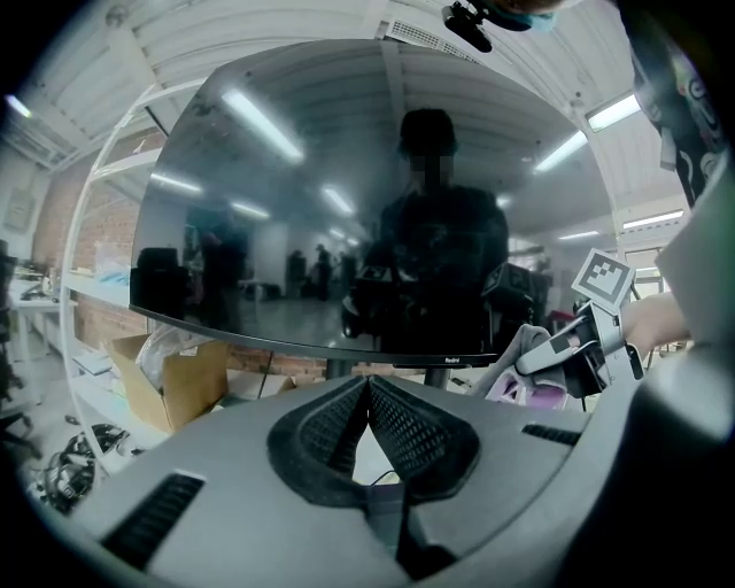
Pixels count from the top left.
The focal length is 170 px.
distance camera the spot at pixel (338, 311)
212 mm
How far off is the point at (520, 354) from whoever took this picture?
192 mm
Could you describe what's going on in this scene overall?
A wide fisheye camera looks past a grey gripper with black textured fingers toward a large screen that reflects a person in a cap and rows of ceiling lights. White shelving with an open cardboard box stands to the left near a brick wall, with a tangle of cables below. On the right, another device carrying a black-and-white square marker is near a grey and purple item.
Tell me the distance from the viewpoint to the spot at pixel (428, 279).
216 mm
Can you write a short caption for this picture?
A fisheye view from a gripper facing a dark, glossy screen in a busy workshop.
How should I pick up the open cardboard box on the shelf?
Support it from underneath with both hands and keep it upright so nothing falls out of the open top.
